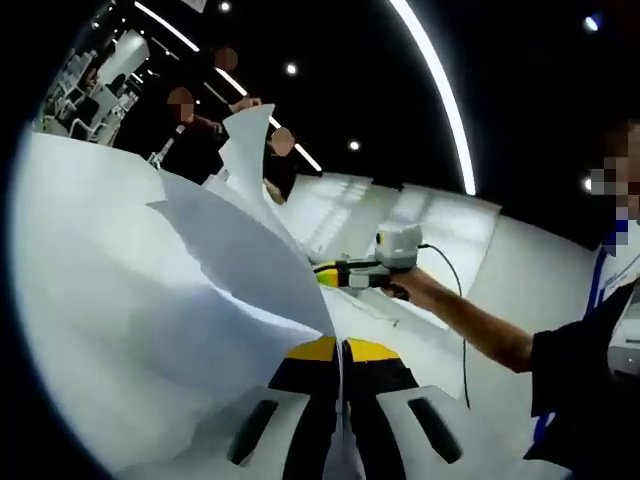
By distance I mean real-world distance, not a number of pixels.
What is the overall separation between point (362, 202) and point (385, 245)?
136.82 inches

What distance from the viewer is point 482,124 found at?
167.1 cm

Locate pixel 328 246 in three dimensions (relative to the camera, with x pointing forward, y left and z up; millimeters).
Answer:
(3652, 172, -102)

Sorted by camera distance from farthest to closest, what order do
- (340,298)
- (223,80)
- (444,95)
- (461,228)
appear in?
(223,80) > (461,228) > (444,95) > (340,298)

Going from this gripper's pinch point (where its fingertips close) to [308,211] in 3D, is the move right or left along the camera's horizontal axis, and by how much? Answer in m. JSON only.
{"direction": "left", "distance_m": 0.634}

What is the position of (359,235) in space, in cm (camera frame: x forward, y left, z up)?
(340.0, -33.7, 8.1)

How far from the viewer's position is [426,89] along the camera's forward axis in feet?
5.967

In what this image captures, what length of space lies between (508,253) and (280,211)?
15.668ft

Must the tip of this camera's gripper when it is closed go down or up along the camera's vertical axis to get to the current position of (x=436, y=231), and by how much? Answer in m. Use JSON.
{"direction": "up", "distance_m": 0.174}

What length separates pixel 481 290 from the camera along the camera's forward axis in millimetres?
1948

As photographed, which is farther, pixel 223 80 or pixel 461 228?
pixel 223 80

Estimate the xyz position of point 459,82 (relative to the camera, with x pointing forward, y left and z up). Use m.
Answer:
(1.418, -1.218, 1.591)

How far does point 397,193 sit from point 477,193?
4.405 ft

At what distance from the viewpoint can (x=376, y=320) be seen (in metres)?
1.051

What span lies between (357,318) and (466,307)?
20.07 inches

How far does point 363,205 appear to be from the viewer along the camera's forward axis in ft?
12.091

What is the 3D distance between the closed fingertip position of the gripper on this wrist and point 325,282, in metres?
0.232

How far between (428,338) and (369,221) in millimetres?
2038

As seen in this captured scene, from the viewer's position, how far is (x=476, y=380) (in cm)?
143.5

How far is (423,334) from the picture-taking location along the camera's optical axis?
2.145 m

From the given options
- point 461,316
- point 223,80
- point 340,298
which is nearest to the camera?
point 461,316

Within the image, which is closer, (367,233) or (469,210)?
(469,210)

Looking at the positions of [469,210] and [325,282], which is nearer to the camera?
[325,282]

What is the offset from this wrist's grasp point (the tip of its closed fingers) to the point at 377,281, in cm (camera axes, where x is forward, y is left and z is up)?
(22.7, -6.9, -1.9)

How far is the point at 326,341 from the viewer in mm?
91

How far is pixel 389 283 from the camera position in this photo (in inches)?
14.32

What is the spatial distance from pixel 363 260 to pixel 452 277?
7.651 feet
